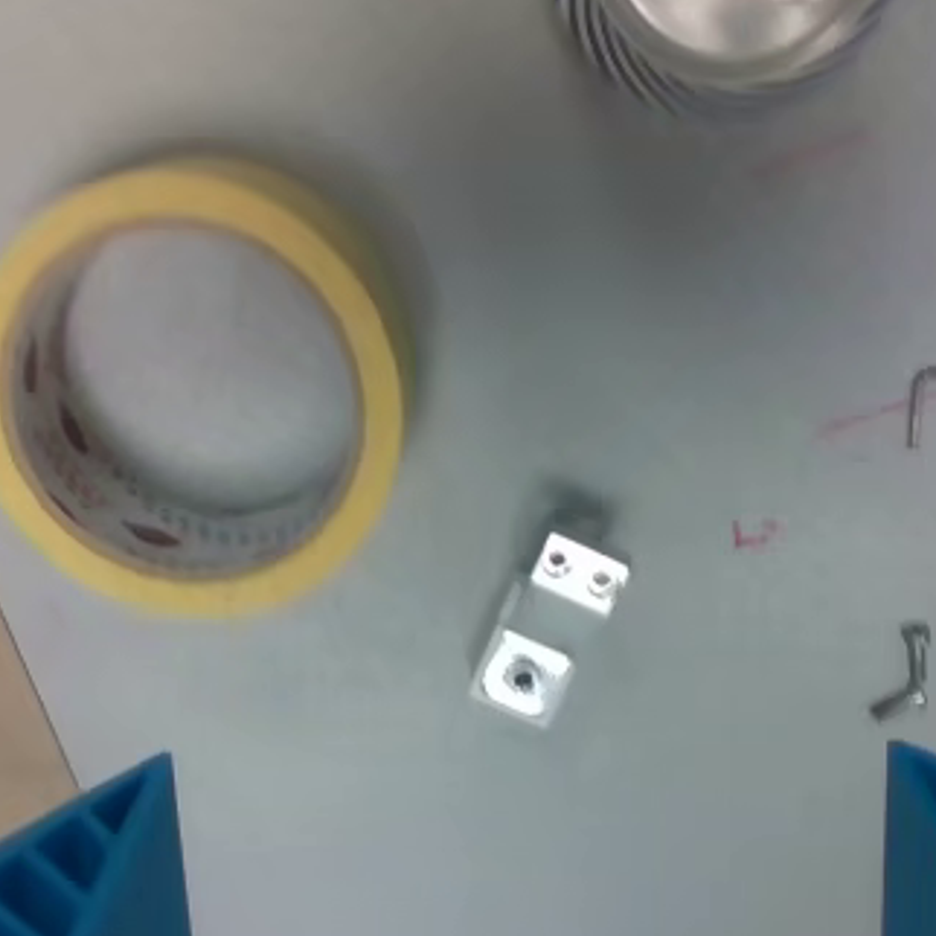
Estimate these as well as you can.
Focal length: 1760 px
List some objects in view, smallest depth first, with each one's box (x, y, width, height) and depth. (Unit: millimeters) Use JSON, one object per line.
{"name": "small white bracket", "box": [471, 532, 160, 195], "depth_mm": 445}
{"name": "metal screw", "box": [869, 622, 61, 102], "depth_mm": 470}

